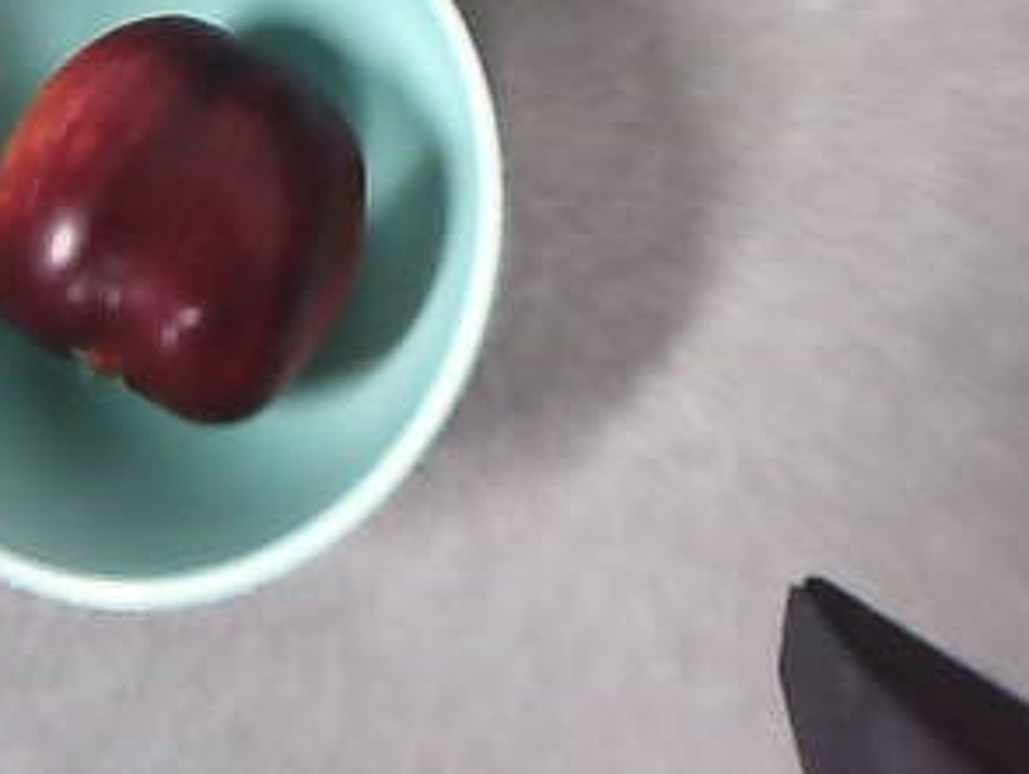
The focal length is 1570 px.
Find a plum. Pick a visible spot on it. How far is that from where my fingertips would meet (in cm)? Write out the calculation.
Where the fingertips would meet: at (331, 636), depth ≈ 12.3 cm
Plum: at (173, 218), depth ≈ 24.9 cm
Ahead = object depth − fingertip depth = 24.9 − 12.3 = 12.6 cm
Right of the fingertips ≈ -2.4 cm
Down from the fingertips ≈ -3.6 cm
Distance = √(ahead² + right² + down²) = √(12.6² + (-2.4)² + (-3.6)²) = 13.3 cm
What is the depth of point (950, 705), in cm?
9.9
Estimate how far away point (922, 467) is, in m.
0.26
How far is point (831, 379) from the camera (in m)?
0.26
